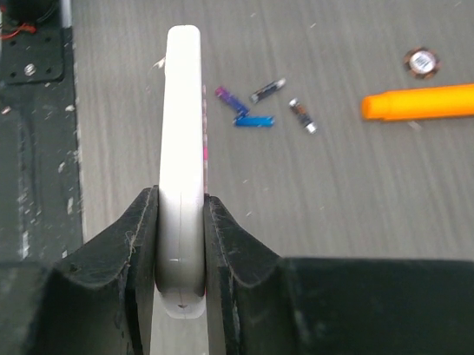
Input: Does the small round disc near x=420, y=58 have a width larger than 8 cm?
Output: no
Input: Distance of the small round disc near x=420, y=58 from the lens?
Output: 43.9 cm from the camera.
